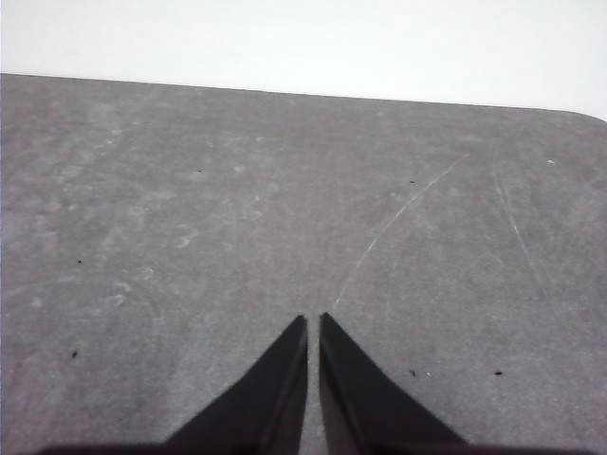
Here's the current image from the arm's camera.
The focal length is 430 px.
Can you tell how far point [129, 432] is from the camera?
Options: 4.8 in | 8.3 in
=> 8.3 in
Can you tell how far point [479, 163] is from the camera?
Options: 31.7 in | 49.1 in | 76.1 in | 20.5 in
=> 20.5 in
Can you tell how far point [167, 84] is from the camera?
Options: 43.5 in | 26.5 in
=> 26.5 in
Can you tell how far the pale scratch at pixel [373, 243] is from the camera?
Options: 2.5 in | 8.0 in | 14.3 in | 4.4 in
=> 14.3 in
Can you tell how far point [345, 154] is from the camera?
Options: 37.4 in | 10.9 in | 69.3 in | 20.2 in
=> 20.2 in
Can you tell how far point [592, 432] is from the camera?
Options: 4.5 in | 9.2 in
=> 9.2 in
